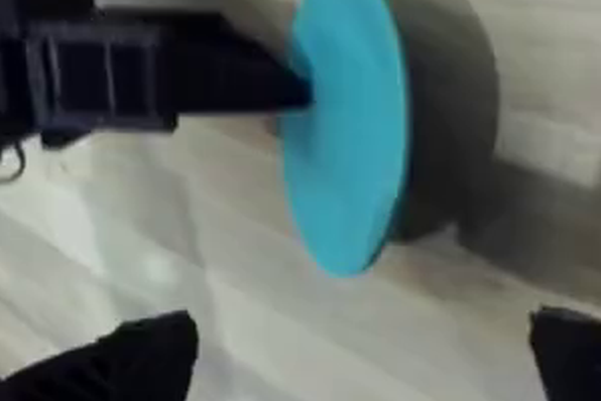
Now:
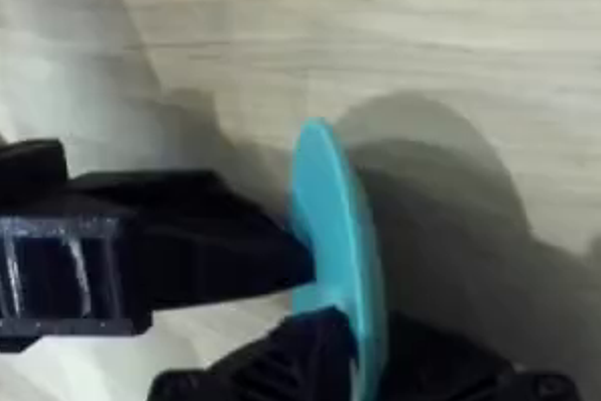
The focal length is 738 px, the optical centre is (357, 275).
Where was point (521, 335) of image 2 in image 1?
[467, 158]
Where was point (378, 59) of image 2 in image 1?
out of view
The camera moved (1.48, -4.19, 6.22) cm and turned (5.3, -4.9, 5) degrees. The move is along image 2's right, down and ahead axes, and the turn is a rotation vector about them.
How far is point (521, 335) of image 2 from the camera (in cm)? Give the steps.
Same point in image 1: (467, 158)
Lens distortion: small
Corrected for the turn = (467, 158) rotated by (-5.3, 4.9, -5) degrees = (523, 214)
Parallax in y = 214 - 335 = -121 px
Pixels from centre = 214 - 275 = -61 px
Depth = (focal length × move down - pixels from centre × move ahead) / parallax = (738 × (-4.19) - (-61) × 6.22) / (-121) = (-3092.22 - (-379.42)) / (-121) = -2712.8 / (-121) = 22.4 cm
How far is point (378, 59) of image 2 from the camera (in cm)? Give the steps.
Same point in image 1: out of view, so can't triangulate
Depth ≈ 22.5 cm
